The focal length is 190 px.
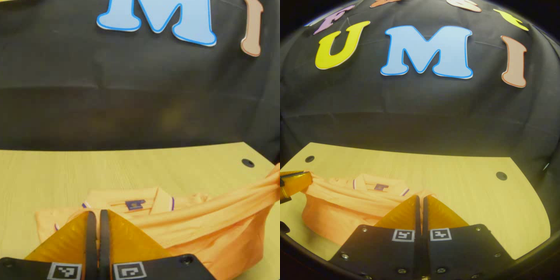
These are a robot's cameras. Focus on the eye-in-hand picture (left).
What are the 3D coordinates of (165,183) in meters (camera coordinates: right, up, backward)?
(0.067, -0.125, -0.465)

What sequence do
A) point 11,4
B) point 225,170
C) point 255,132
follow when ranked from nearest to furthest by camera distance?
point 11,4, point 225,170, point 255,132

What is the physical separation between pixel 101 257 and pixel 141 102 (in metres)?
0.510

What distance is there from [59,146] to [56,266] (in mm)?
520

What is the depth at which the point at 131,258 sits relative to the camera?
0.264ft

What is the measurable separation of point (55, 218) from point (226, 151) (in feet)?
2.133

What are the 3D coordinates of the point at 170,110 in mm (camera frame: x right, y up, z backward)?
(100, 105, -593)

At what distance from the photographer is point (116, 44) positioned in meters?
0.444

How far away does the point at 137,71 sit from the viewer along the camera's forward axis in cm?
49.9

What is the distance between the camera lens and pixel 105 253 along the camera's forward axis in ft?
0.272

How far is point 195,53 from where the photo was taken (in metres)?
0.521

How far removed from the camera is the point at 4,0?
0.262 meters

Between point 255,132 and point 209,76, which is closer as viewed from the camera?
point 209,76

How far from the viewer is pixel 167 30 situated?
0.461m

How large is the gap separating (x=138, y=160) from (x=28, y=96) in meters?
0.373

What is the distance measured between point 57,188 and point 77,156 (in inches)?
5.62

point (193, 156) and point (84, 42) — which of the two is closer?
point (84, 42)

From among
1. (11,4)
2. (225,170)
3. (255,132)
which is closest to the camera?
(11,4)

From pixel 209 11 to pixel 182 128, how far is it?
48.1cm

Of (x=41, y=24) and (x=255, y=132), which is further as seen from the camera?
(x=255, y=132)

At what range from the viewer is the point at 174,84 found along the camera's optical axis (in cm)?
55.3

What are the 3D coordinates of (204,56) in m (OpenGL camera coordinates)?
(0.226, 0.299, -0.533)

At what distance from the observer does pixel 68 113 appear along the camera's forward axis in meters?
0.495
